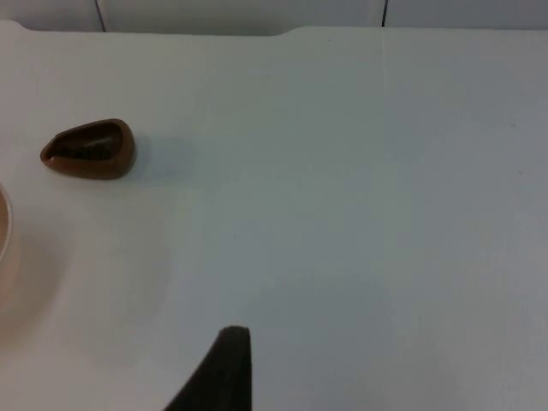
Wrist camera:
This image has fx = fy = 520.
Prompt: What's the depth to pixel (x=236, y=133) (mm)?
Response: 593 mm or so.

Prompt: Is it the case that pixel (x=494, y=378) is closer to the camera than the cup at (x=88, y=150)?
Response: Yes.

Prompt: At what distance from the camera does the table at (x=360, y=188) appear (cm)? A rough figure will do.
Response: 53 cm or so.

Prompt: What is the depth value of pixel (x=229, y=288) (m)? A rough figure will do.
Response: Approximately 0.46 m.

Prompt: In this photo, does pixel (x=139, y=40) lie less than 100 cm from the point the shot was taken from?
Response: Yes.

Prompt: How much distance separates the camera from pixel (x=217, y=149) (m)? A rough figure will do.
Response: Close to 0.58 m.

